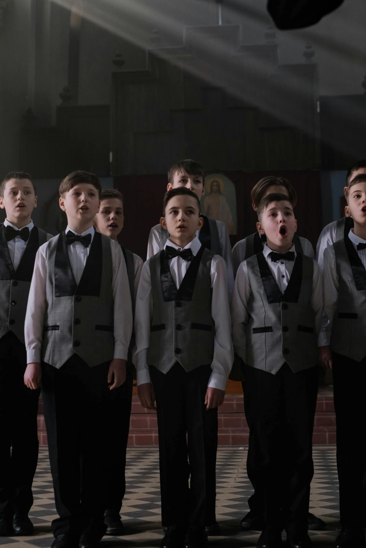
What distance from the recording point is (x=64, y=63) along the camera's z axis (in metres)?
16.6

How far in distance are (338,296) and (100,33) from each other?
14.7 metres

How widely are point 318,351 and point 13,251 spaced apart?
1.59 metres

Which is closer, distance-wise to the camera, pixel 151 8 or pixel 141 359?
pixel 141 359

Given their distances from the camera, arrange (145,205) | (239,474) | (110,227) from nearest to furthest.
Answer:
(110,227)
(239,474)
(145,205)

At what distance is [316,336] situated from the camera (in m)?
3.34

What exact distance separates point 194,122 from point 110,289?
11727mm

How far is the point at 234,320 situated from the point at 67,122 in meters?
12.4

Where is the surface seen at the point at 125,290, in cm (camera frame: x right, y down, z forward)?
(-25, 7, 342)

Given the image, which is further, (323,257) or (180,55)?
(180,55)

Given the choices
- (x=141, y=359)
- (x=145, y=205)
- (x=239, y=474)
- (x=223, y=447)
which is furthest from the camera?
(x=145, y=205)

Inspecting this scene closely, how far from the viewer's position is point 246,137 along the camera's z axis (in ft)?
47.6

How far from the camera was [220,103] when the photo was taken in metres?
14.7

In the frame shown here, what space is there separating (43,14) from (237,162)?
5510mm

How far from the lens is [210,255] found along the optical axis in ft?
11.4

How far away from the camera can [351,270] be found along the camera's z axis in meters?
3.39

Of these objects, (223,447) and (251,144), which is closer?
(223,447)

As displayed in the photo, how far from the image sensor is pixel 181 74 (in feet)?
48.7

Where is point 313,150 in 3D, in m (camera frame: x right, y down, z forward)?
(2.41, -2.28, 14.21)

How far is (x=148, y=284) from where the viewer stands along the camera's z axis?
3457mm

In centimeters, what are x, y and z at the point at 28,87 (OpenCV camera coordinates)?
(-313, -377, 1558)

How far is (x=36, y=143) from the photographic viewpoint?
49.7ft

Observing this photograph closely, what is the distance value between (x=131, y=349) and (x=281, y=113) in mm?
11504
